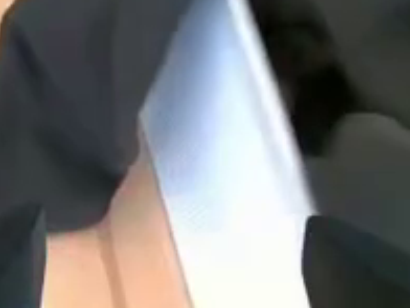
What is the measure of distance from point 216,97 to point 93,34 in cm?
7.4

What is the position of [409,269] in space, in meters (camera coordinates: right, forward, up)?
(0.024, 0.086, -0.014)

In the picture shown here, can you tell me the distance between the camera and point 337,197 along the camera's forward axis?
0.284 m

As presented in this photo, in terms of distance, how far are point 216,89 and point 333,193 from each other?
0.089 m

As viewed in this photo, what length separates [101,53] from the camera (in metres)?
0.357

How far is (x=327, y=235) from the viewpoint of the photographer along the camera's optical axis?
103 millimetres

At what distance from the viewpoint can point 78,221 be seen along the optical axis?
1.522 ft

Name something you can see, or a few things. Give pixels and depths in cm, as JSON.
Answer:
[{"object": "bin", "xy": [247, 256], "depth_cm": 36.3}]

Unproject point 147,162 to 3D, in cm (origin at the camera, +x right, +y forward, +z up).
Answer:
(-4.5, 50.5, -0.6)

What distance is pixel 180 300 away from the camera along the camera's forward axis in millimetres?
484

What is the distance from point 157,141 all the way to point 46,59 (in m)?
0.116

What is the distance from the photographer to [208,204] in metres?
0.398

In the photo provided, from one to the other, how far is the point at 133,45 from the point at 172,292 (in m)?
0.213

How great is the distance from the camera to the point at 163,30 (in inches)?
12.83

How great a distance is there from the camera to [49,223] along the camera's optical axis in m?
0.455
